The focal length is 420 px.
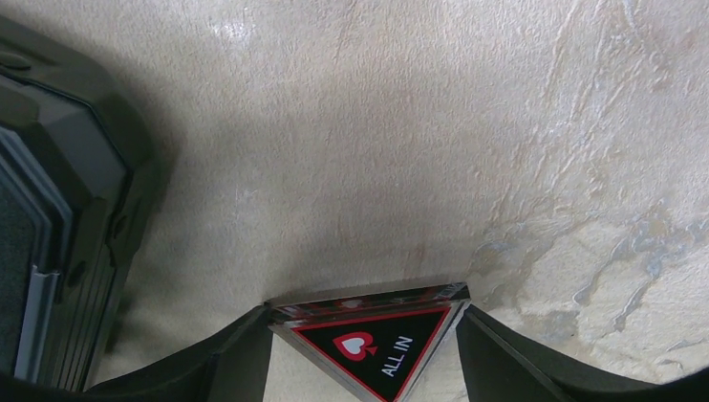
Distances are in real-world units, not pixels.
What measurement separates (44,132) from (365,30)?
0.074 m

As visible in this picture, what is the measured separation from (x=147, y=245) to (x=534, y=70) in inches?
5.22

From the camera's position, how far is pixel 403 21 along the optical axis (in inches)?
4.23

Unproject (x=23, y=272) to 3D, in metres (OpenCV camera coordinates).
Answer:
(-0.065, 0.014, 0.083)

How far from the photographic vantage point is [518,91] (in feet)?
0.374

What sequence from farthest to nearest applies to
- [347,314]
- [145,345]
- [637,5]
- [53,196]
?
[145,345]
[347,314]
[637,5]
[53,196]

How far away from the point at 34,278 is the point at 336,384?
12.0 centimetres

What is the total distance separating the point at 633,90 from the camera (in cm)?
11.2

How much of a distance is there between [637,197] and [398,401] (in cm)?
11.3

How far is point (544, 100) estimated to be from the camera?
11.5 centimetres

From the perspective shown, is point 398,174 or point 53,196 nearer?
point 53,196

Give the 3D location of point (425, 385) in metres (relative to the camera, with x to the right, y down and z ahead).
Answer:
(0.030, 0.076, 0.168)

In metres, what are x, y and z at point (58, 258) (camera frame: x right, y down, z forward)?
(-0.057, 0.011, 0.081)

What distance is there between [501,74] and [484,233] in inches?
1.99

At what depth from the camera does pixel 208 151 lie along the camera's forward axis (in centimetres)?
12.6

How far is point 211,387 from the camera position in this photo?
8.4 centimetres

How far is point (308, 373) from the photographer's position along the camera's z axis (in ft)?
0.550

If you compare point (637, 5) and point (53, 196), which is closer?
point (53, 196)

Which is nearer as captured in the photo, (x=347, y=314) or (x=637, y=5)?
(x=637, y=5)

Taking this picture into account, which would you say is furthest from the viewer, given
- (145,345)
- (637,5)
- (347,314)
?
(145,345)

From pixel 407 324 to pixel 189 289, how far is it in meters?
0.078

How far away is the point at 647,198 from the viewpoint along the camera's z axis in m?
0.127

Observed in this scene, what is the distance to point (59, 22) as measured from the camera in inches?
4.38
